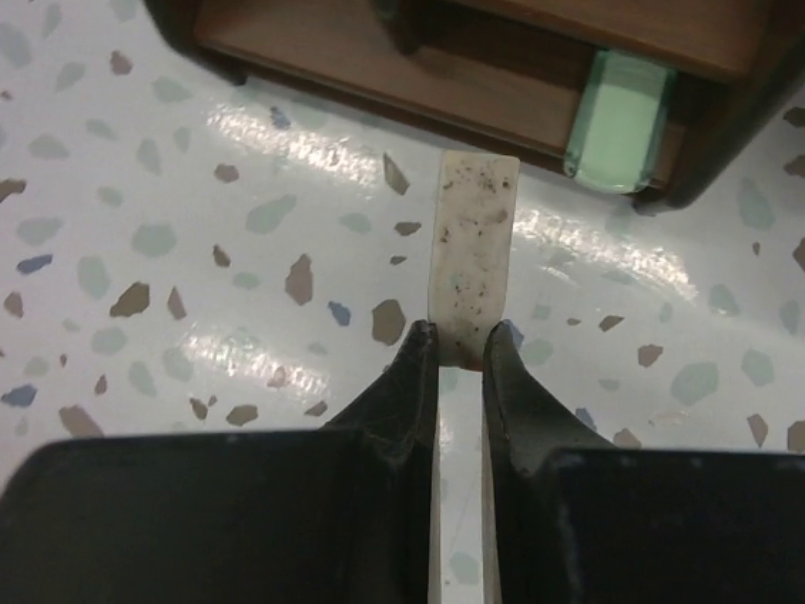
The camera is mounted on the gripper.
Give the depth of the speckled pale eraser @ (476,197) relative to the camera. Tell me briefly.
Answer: The range from the camera to the speckled pale eraser @ (476,197) is 14.5 centimetres.
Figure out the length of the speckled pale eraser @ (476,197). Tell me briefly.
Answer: Tip to tip, the speckled pale eraser @ (476,197) measures about 5.5 centimetres.
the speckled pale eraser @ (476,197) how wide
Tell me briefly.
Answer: Edge to edge, the speckled pale eraser @ (476,197) spans 1.9 centimetres.
